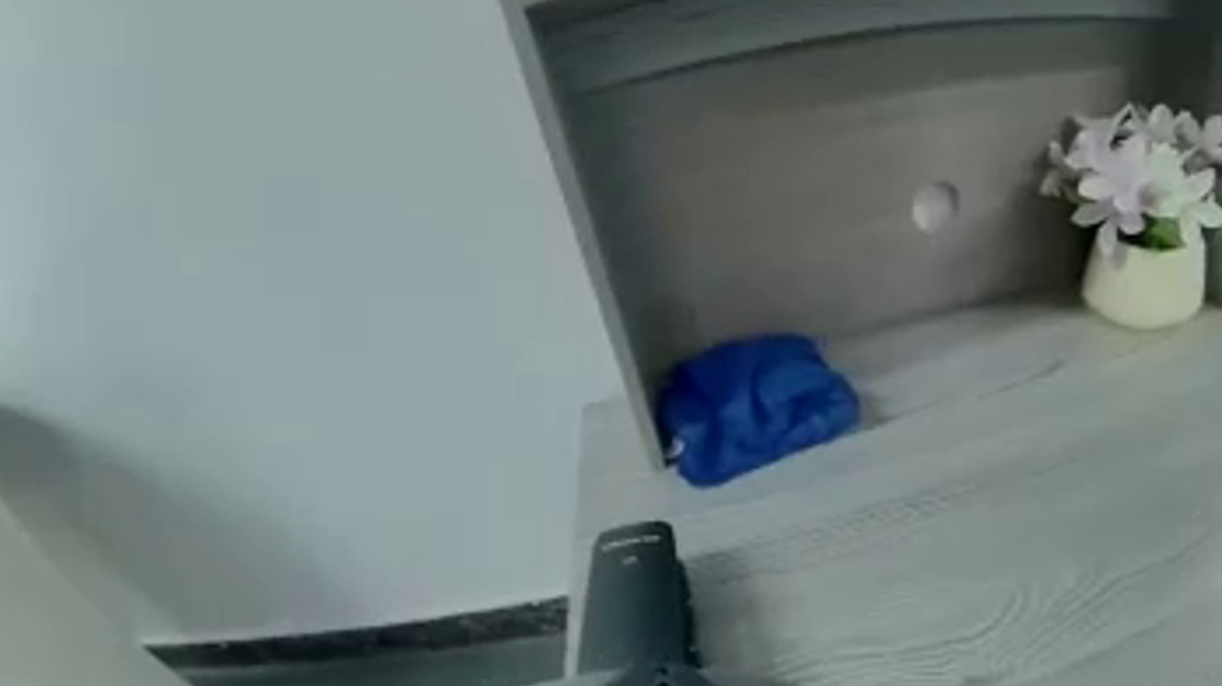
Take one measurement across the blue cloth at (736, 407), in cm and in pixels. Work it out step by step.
True size: about 13.2 cm
Edges: (667, 435), (830, 370)
Apparent size = sqrt((830 - 667)^2 + (435 - 370)^2) = 175 px
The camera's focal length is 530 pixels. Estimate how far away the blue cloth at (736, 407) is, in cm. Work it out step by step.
Depth = focal length * true size / apparent size = 530 * 13.2 / 175 = 40.0 cm
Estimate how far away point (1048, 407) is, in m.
0.361
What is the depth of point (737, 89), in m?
0.386
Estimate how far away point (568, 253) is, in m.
0.492
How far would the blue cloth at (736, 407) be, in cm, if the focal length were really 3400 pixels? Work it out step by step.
Depth = focal length * true size / apparent size = 3400 * 13.2 / 175 = 256.5 cm
